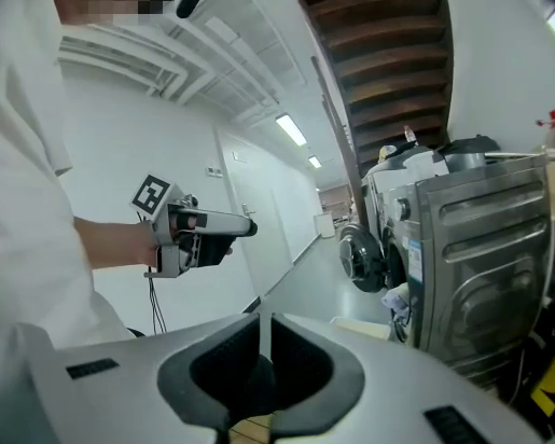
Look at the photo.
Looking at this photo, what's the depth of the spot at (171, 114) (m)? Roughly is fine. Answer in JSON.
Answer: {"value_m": 1.21}
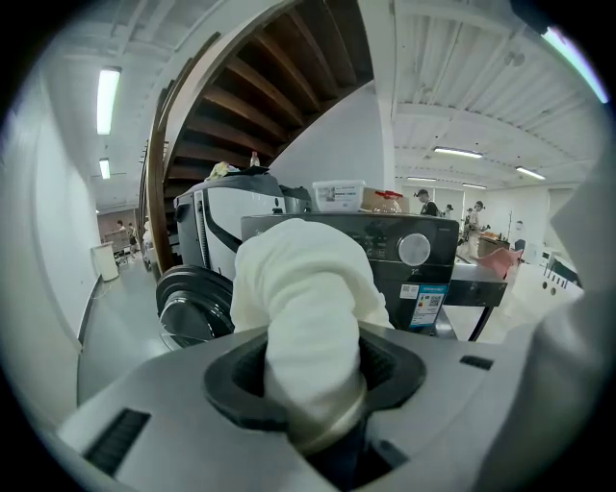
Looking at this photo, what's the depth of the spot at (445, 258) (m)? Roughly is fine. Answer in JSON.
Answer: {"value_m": 0.24}
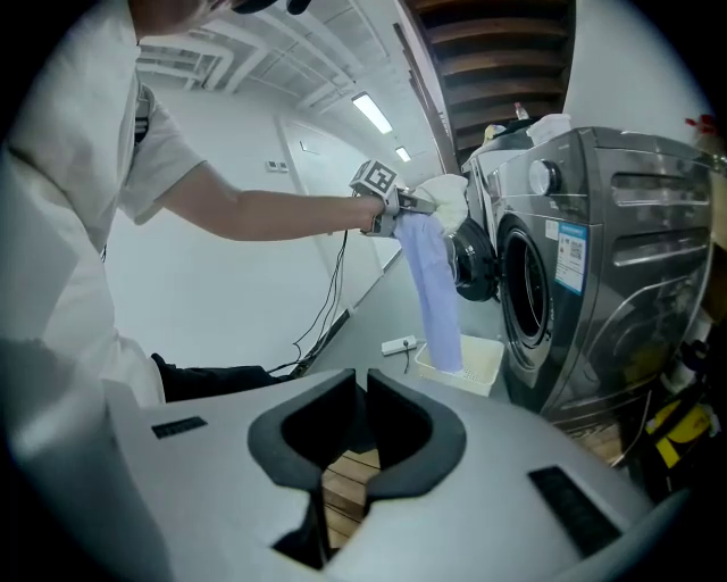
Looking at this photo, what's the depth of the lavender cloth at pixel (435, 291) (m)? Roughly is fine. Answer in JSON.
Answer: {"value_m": 0.38}
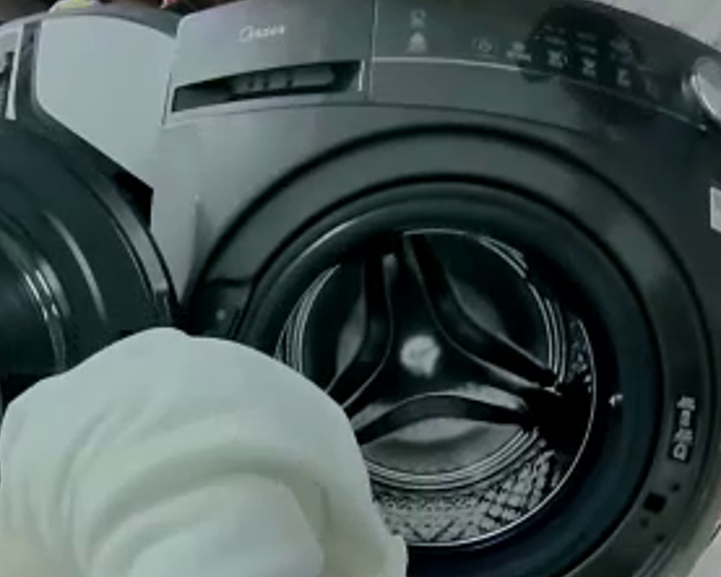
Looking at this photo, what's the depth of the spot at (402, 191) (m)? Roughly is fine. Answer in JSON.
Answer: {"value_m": 0.34}
